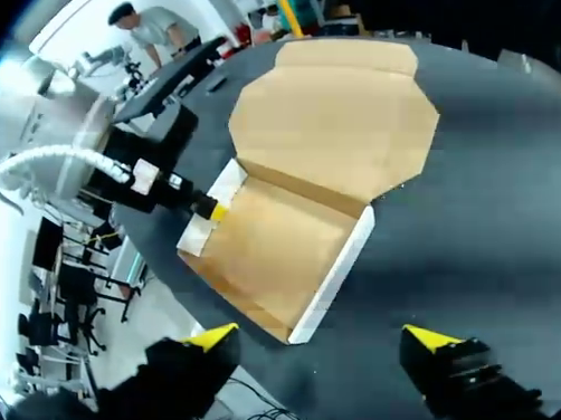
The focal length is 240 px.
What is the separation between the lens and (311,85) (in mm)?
252

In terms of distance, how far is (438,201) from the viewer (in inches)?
8.34

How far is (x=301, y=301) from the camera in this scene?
0.749 feet

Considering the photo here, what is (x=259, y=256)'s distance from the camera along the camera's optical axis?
275 mm

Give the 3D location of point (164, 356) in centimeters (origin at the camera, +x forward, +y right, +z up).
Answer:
(6.6, -4.5, -5.1)

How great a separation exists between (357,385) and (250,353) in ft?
0.403

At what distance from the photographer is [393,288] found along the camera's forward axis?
195 mm

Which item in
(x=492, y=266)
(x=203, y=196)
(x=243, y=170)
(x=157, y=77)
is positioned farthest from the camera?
(x=157, y=77)

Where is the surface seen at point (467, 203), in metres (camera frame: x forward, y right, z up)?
(0.195, 0.200, 0.013)

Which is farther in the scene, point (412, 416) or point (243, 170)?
point (243, 170)

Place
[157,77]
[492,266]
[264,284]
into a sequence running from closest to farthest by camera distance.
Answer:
[492,266], [264,284], [157,77]

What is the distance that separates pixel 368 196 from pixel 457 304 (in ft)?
0.450

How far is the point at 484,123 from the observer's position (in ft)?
0.732

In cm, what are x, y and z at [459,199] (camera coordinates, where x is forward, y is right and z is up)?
(20.1, 19.3, 1.8)

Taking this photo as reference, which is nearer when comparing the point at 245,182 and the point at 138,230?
the point at 245,182

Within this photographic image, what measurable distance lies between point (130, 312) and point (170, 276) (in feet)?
5.890

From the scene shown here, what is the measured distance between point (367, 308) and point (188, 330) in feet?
4.383

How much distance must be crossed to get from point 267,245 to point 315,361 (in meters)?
0.143

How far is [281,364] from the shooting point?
0.682 ft

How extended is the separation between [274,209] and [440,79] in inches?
14.28

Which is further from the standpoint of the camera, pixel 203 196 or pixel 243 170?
pixel 243 170

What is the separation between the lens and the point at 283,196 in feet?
0.985

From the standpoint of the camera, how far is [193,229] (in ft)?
1.040
